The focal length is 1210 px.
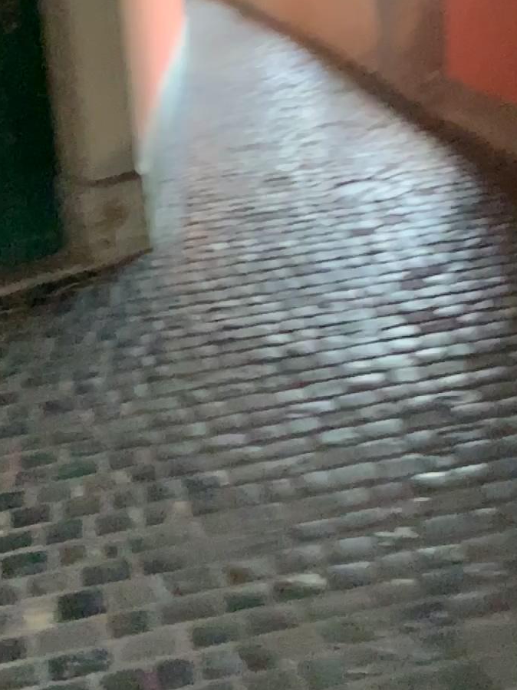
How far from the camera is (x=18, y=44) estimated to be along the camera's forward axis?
13.7ft

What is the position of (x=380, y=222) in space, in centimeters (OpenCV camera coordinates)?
(45, -45, 441)

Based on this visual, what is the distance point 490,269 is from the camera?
3879 mm

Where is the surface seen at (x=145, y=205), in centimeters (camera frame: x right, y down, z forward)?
(-45, -55, 483)

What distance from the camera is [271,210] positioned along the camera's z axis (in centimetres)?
467

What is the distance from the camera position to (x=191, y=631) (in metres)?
2.29

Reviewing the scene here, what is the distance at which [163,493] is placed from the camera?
2.78 meters

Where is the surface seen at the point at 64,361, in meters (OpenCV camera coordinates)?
(-0.55, 0.04, 3.55)

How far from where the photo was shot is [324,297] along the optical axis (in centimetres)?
376

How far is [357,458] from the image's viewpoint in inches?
111

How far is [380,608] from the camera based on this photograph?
90.3 inches

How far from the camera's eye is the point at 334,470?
2786 mm
